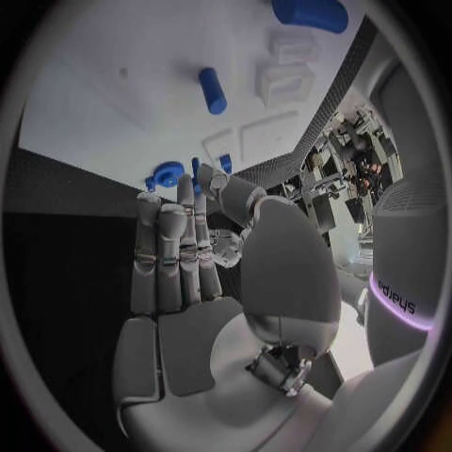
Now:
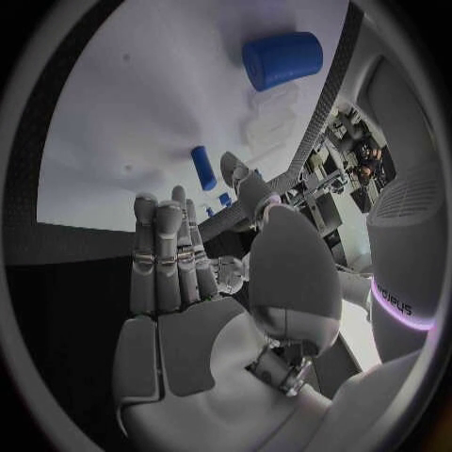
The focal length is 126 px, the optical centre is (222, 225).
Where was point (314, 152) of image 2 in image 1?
[316, 151]
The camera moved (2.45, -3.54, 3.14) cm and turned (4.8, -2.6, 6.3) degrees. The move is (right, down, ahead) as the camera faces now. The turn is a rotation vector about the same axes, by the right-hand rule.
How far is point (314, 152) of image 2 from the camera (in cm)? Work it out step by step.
Same point in image 1: (316, 151)
Lens distortion: too large to triangulate
Depth by eye ≈ 101.6 cm
